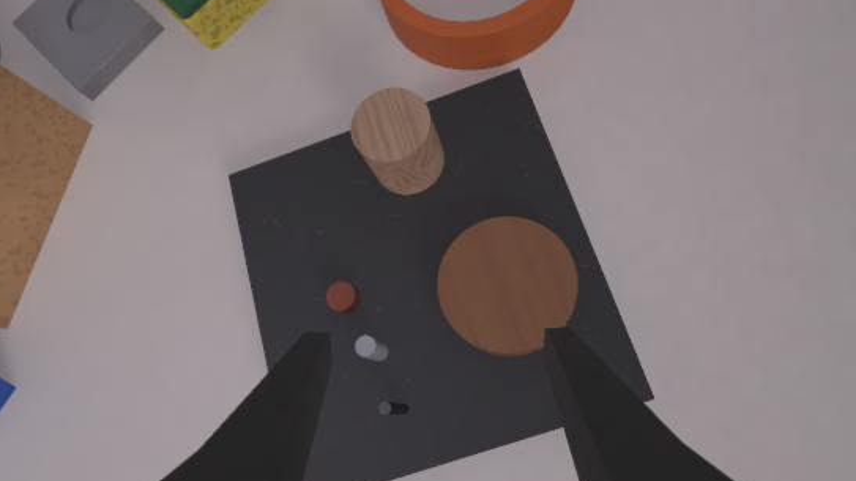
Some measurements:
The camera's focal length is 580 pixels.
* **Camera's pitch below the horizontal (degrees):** 70
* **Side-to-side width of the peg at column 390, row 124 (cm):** 3.0
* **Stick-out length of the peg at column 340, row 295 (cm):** 0.8
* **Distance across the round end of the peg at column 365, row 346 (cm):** 0.8
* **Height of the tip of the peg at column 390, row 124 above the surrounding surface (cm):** 3.3
